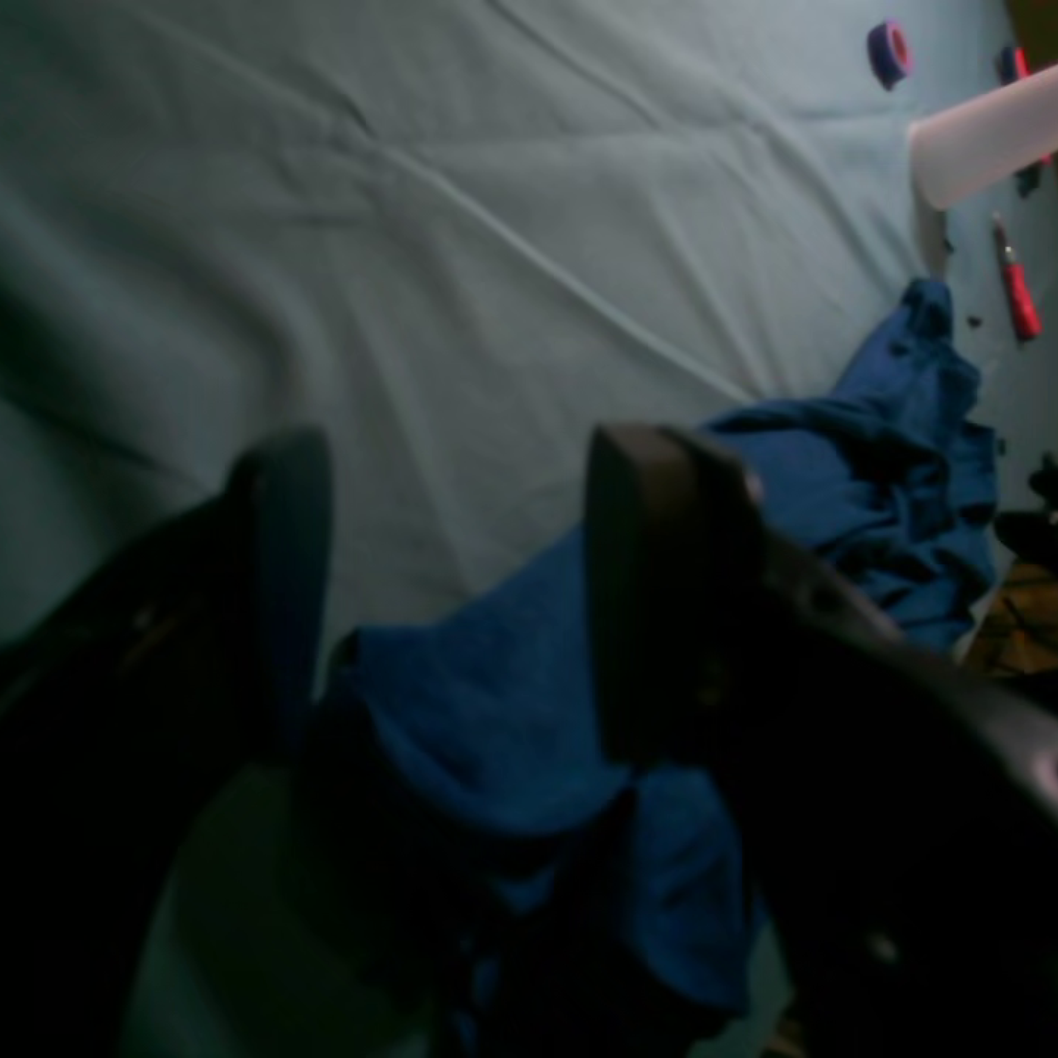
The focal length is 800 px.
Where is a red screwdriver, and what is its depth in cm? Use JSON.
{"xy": [1024, 313], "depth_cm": 84.0}
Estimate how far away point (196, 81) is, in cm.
25.3
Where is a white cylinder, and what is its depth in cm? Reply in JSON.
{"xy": [1019, 122], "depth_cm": 67.2}
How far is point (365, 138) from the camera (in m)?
0.296
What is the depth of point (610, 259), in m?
0.384
